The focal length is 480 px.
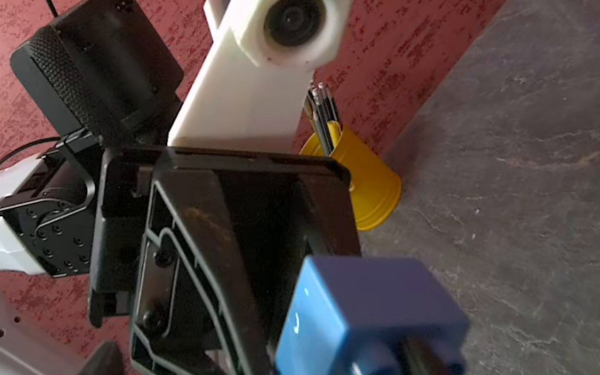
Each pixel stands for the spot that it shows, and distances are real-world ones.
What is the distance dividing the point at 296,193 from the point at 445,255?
1.303 feet

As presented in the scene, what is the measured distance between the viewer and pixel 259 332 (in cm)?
12.4

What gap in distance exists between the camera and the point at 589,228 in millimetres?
436

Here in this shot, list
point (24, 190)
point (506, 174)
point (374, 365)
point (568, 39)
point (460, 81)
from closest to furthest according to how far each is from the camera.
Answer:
point (374, 365), point (24, 190), point (506, 174), point (568, 39), point (460, 81)

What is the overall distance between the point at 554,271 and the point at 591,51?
0.842 ft

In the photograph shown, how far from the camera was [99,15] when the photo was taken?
0.670ft

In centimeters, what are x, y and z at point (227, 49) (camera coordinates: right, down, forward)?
(-2.5, -4.5, 15.9)

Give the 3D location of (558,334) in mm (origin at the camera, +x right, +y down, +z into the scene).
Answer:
(195, 99, 408)

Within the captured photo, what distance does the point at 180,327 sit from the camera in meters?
0.162

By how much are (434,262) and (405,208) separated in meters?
0.101

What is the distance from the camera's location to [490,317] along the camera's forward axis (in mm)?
460

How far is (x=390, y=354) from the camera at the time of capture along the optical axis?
0.317ft

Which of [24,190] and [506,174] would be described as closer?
[24,190]

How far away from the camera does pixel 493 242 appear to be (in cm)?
50.4

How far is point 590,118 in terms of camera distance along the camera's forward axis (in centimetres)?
49.6

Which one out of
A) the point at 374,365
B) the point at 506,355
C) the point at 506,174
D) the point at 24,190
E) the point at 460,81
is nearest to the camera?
the point at 374,365

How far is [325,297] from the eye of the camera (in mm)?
101

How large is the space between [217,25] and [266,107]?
0.115 ft

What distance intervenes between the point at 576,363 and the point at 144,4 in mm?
633

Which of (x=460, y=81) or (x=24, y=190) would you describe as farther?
(x=460, y=81)

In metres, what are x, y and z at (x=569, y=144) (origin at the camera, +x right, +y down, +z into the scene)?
(0.265, -0.045, 0.500)

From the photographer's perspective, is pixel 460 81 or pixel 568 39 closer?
pixel 568 39

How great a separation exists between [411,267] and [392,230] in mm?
529
